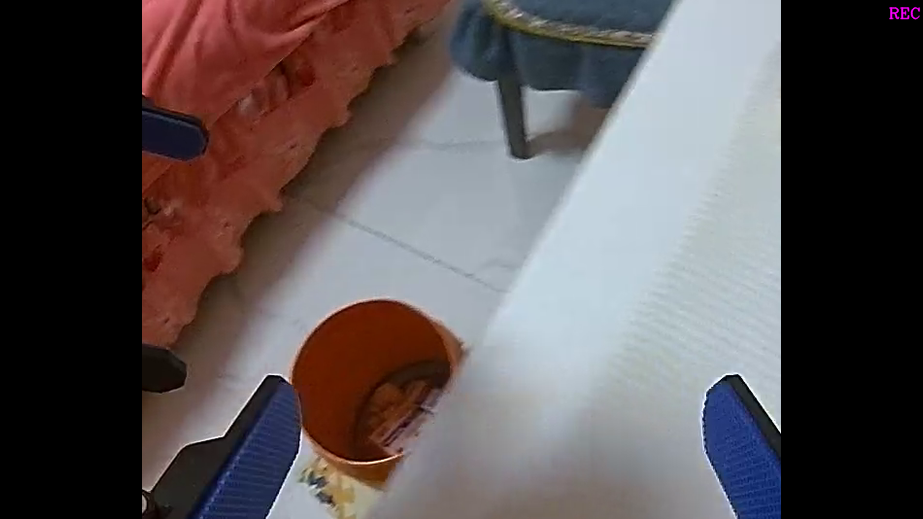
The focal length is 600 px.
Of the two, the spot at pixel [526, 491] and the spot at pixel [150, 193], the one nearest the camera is the spot at pixel [526, 491].
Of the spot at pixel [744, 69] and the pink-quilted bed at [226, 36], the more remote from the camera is the pink-quilted bed at [226, 36].
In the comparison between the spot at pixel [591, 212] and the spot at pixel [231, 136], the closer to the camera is the spot at pixel [591, 212].
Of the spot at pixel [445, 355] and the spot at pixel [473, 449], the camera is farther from the spot at pixel [445, 355].
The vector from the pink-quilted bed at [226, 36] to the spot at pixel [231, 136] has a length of 19.8 cm.
